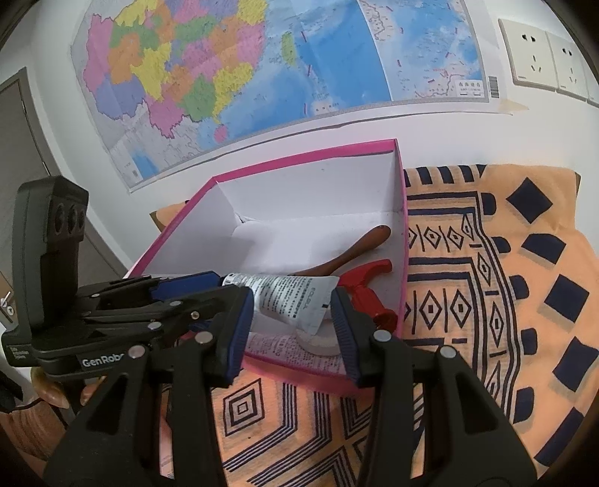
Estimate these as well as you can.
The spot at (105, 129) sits 18 inches from the camera.
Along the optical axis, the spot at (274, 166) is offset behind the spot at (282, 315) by 7 inches.
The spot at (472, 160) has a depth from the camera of 9 inches.
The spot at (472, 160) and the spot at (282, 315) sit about 12 inches from each other.
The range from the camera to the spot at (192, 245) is 13 inches.
